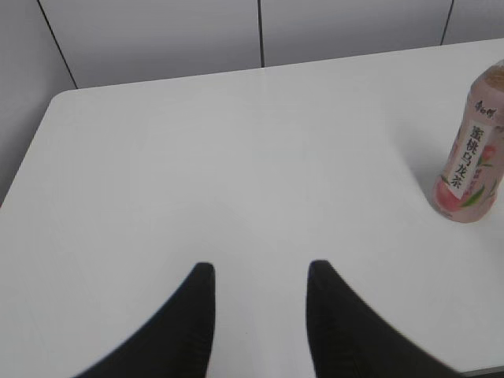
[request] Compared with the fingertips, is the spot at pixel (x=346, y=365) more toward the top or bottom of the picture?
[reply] bottom
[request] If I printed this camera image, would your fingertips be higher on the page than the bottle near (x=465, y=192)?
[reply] no
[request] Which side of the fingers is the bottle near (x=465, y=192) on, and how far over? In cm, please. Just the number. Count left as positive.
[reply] -22.3
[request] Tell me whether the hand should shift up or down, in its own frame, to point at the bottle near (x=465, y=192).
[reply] down
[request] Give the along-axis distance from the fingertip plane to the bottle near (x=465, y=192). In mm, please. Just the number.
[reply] 283
